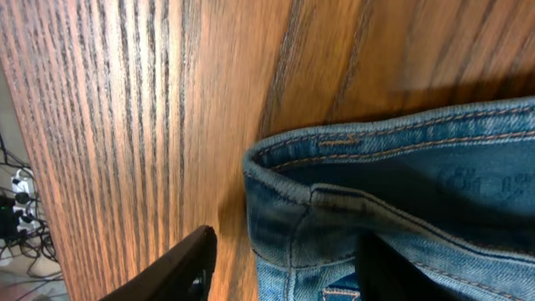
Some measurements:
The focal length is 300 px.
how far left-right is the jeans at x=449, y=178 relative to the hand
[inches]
right by 1.7
